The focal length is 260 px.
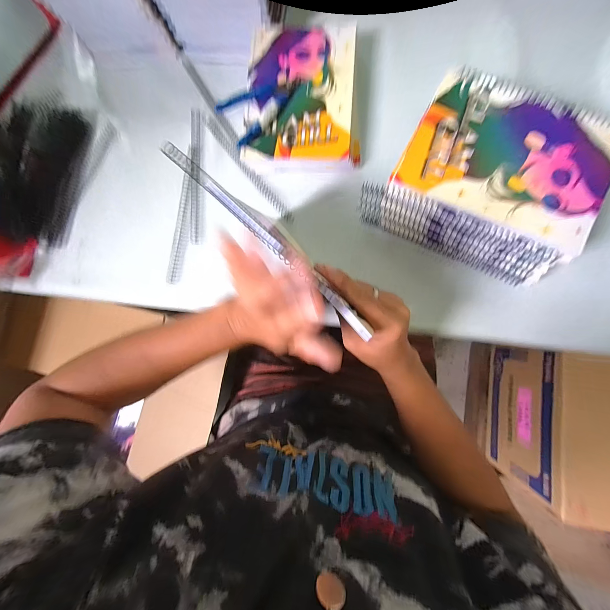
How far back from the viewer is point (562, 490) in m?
0.592

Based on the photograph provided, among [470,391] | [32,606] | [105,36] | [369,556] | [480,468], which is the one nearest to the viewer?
[32,606]

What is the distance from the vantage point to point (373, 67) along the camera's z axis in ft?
1.245

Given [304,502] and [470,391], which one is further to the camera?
[470,391]

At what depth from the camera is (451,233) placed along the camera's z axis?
30.2 centimetres

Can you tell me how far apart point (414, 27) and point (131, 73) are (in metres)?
0.442

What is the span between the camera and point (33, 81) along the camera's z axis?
424 millimetres

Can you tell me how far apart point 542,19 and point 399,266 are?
0.414 metres

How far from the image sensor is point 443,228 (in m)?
0.302

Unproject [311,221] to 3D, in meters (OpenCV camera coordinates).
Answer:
(0.010, -0.120, 0.370)

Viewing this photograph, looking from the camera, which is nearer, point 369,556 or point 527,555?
point 369,556

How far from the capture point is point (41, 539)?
0.146m

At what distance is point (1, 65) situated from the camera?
0.402 m

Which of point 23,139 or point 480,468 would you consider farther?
point 23,139

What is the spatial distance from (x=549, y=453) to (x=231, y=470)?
809 mm

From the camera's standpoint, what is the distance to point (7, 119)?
40.9 centimetres

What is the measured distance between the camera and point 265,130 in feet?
1.139

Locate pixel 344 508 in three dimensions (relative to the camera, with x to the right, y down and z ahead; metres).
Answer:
(0.032, 0.165, 0.210)

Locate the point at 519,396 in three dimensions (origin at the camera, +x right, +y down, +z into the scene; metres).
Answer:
(0.614, 0.260, 0.741)

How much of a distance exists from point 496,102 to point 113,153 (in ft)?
1.709

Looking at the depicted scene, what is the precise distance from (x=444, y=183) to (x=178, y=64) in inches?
17.60

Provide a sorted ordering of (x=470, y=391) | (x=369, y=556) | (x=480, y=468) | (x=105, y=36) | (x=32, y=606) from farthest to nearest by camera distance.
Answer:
(x=470, y=391) > (x=105, y=36) > (x=480, y=468) > (x=369, y=556) > (x=32, y=606)

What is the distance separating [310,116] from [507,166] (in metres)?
0.243
